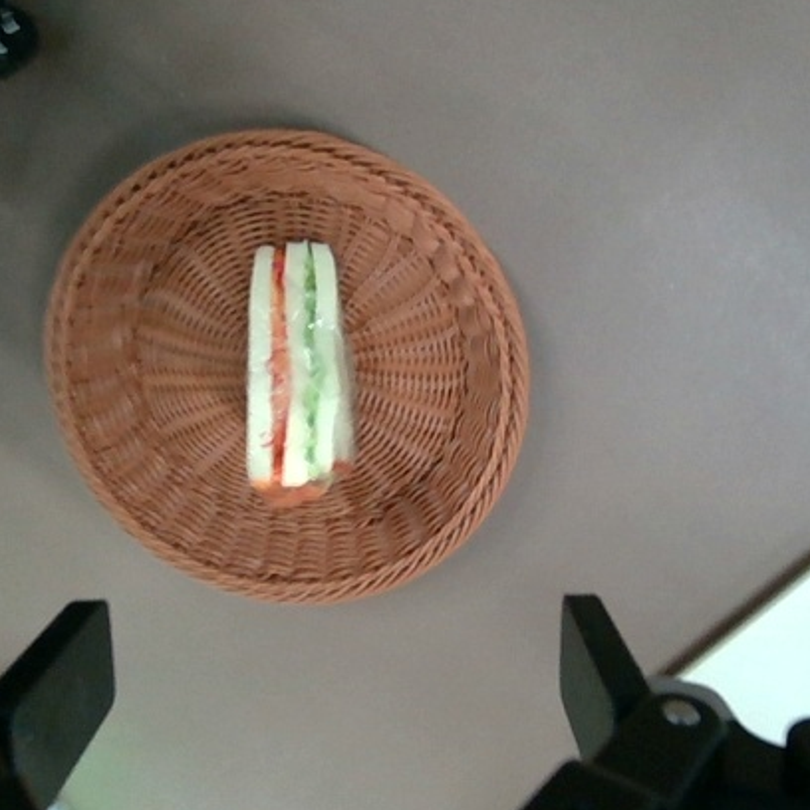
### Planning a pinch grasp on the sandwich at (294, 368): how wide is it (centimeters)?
Approximately 5.9 cm

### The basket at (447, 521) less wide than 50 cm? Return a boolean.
True

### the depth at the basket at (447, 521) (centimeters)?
Approximately 47.8 cm

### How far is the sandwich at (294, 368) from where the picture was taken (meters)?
Approximately 0.418 m

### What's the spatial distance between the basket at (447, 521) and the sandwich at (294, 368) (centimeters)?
Approximately 14.1 cm

